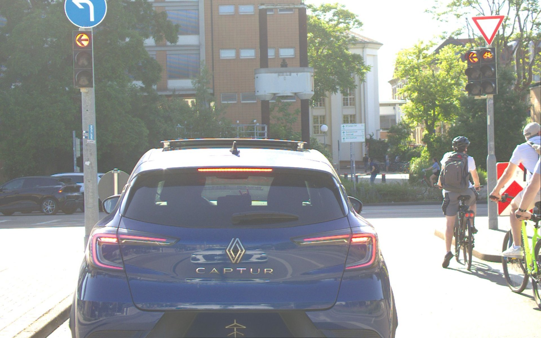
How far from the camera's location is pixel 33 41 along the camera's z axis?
165 ft

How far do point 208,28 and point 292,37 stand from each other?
6.97 metres

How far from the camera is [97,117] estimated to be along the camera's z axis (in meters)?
53.5

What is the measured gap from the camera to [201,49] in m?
79.5

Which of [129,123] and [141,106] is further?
[141,106]

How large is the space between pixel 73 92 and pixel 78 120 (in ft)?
5.07

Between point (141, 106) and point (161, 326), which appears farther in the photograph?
point (141, 106)

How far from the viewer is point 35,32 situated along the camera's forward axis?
49936mm

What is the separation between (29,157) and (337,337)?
159 feet

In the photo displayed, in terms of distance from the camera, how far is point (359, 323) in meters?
4.87

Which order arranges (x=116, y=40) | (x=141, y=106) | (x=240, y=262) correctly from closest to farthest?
(x=240, y=262) → (x=116, y=40) → (x=141, y=106)

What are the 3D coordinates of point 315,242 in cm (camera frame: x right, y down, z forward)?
(24, 39, 494)

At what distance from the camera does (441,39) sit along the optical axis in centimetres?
6989

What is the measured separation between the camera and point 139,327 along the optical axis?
190 inches

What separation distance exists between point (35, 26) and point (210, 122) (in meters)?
13.9

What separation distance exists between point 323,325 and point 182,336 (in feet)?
2.35

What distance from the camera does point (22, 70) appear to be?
51.1 metres

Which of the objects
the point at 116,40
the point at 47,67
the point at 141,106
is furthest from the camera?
the point at 141,106

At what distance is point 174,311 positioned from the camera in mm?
4793

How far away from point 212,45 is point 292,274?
247 feet

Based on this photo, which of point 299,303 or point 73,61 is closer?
point 299,303

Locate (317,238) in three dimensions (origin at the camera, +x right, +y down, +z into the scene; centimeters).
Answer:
(25, 37, 494)

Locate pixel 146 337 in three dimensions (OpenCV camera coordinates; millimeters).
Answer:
(-608, 849, 4809)
